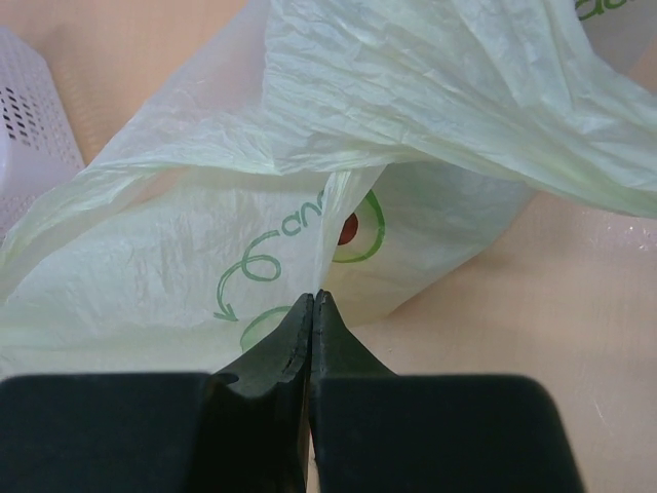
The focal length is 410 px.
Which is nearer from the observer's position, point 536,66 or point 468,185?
point 536,66

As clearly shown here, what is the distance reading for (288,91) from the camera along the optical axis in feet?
0.50

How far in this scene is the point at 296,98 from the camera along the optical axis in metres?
0.15

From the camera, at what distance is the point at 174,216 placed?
0.20 m

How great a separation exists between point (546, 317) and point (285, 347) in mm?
215

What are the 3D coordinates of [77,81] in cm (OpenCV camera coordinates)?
(-28.4, -18.8, 45.0)

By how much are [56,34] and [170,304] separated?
46.0 centimetres

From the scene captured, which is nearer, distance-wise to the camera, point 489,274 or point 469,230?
point 469,230

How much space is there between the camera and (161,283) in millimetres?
198

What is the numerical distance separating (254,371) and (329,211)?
81 millimetres

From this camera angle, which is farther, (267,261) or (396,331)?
(396,331)

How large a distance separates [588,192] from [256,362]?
0.12 metres

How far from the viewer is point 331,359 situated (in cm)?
8.5

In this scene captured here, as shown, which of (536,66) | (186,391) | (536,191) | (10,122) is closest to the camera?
(186,391)

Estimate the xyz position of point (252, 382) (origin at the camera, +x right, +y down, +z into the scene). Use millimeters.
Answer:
(-14, 24, 72)

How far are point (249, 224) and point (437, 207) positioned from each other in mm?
98

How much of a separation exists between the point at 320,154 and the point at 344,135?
0.45 inches

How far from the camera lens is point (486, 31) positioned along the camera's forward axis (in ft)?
0.45

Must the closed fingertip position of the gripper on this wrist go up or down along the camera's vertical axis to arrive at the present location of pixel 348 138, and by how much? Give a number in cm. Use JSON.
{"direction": "up", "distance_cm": 5.9}

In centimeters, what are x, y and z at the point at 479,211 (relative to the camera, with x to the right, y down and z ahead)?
(8.3, -2.1, 22.5)

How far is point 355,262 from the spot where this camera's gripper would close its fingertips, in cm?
6.2

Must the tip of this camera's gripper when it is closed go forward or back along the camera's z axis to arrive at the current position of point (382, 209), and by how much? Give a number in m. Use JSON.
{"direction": "forward", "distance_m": 0.051}

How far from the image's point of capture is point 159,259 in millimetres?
197

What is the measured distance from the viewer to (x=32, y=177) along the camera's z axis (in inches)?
13.60

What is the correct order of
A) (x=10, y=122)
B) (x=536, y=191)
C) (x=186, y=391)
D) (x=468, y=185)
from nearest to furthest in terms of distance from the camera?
1. (x=186, y=391)
2. (x=468, y=185)
3. (x=536, y=191)
4. (x=10, y=122)

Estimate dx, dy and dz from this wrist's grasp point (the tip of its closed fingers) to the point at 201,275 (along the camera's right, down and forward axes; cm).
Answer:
(-5.6, -0.7, 4.5)

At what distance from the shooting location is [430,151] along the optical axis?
14.1cm
